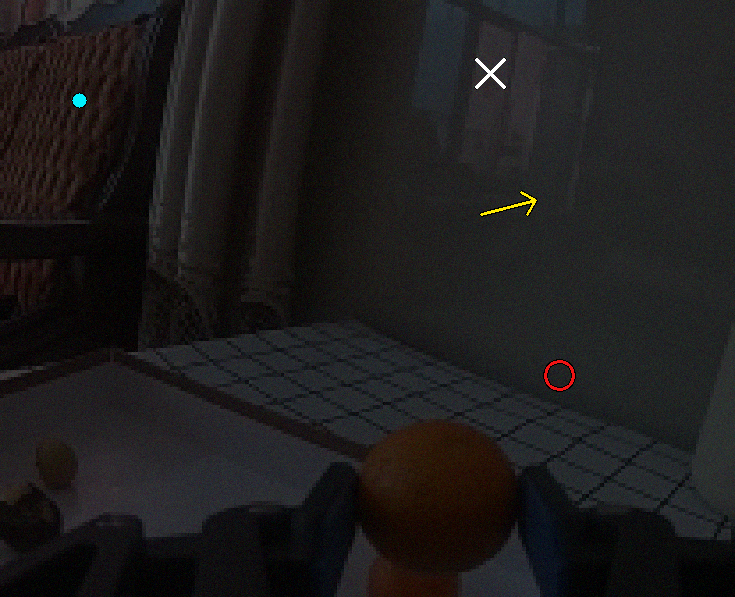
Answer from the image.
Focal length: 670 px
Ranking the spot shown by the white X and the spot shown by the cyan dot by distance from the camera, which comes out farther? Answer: The spot shown by the cyan dot
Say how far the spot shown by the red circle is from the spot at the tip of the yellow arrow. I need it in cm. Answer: 17.6 centimetres
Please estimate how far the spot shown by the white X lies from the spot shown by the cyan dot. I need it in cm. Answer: 68.5 centimetres
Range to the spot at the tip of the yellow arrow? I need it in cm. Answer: 66.2 centimetres
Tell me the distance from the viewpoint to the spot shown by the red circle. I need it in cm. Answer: 65.1 centimetres
